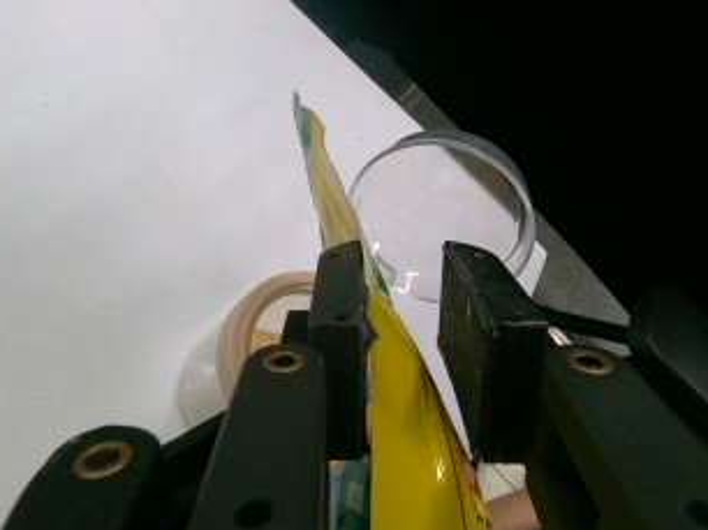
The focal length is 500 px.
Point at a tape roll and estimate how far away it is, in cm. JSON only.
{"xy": [288, 283], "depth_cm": 22.6}
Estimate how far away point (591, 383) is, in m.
0.069
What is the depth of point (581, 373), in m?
0.071
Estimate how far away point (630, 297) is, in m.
1.348
